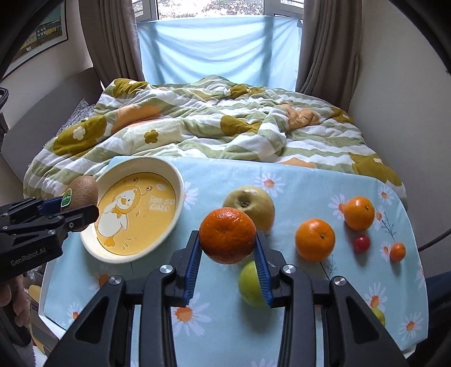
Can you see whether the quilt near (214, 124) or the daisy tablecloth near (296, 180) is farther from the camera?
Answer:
the quilt
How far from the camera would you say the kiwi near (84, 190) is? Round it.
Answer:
13 cm
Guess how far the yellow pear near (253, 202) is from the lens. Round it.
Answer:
20 cm
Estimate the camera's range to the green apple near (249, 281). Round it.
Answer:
16 cm
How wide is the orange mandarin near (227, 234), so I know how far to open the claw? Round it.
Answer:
4 cm
